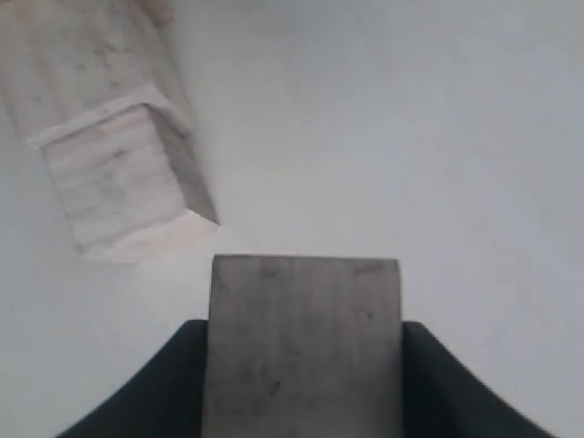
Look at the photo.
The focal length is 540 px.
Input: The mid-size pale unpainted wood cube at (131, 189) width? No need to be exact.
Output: 6 centimeters
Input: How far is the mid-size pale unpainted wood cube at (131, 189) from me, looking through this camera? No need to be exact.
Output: 22 centimeters
